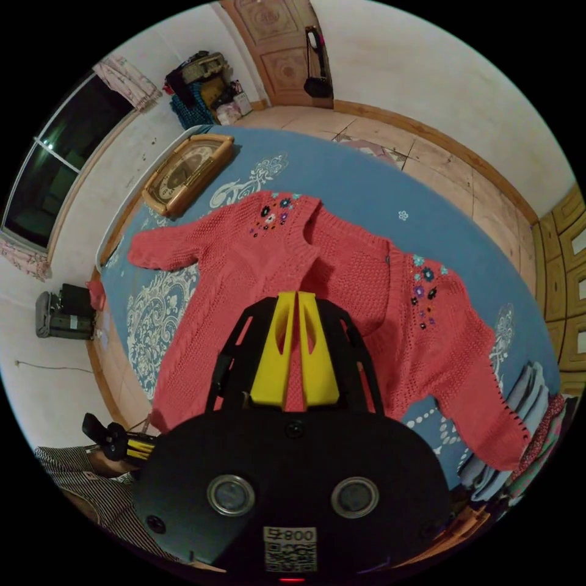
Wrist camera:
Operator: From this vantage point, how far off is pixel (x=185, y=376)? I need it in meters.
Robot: Roughly 0.312 meters from the viewpoint.
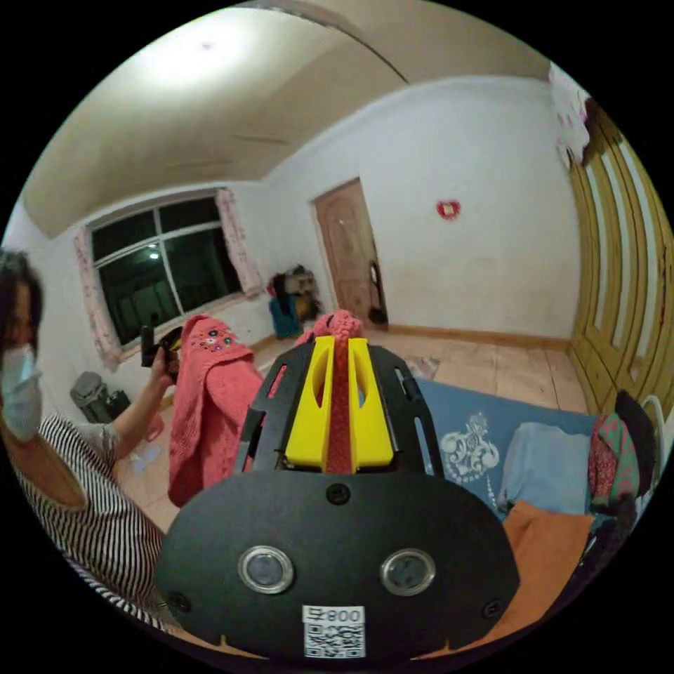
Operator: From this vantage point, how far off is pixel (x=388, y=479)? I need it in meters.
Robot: Roughly 0.047 meters from the viewpoint.
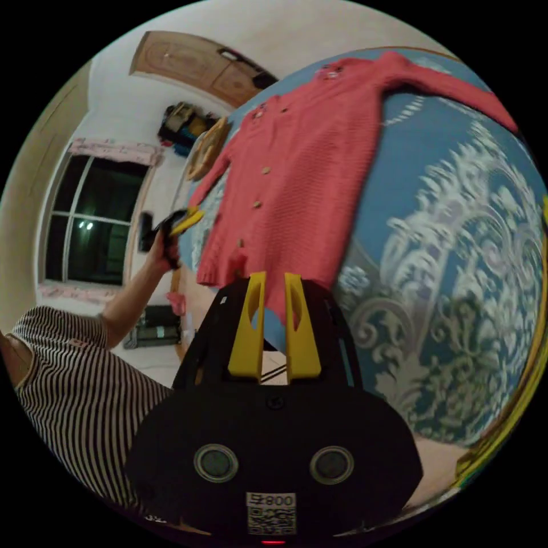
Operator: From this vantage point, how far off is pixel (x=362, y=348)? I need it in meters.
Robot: Roughly 0.164 meters from the viewpoint.
